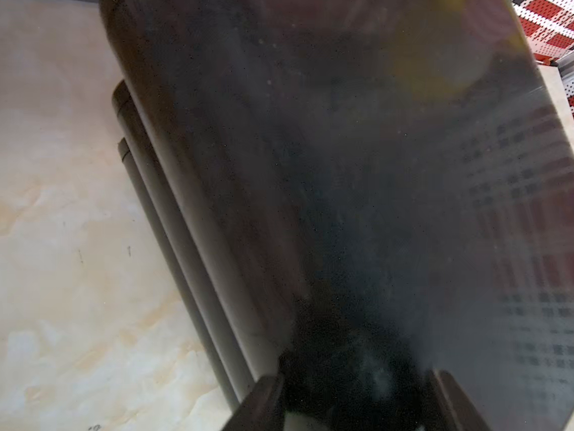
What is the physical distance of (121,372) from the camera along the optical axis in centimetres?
23.3

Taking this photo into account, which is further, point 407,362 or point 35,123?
point 35,123

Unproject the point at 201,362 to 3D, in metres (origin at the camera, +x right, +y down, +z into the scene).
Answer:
(-0.054, 0.091, 0.247)

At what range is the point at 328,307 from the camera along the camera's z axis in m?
0.086

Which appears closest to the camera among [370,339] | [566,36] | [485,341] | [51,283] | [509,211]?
[370,339]

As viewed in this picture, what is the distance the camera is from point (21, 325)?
0.222 metres

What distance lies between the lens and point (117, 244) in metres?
0.244

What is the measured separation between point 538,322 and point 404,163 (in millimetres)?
86

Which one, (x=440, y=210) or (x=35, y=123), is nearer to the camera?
(x=440, y=210)

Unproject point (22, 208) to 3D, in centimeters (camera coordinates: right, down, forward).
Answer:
(-15.1, -0.5, 23.2)

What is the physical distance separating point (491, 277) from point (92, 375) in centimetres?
22.7

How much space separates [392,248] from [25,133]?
0.240 metres

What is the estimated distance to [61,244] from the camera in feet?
0.770

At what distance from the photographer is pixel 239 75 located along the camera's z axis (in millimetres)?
102

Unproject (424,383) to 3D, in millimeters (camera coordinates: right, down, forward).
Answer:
(38, 43, 90)

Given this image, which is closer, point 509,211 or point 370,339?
point 370,339

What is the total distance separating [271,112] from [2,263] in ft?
0.661

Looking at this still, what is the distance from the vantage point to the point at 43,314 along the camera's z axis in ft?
0.741

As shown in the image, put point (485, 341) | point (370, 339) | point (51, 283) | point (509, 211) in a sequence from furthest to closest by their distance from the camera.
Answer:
point (51, 283) → point (509, 211) → point (485, 341) → point (370, 339)

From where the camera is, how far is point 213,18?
10.6 centimetres

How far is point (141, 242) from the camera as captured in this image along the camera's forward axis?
24.9 centimetres

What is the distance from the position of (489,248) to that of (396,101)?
0.065 meters

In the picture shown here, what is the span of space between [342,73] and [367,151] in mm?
27
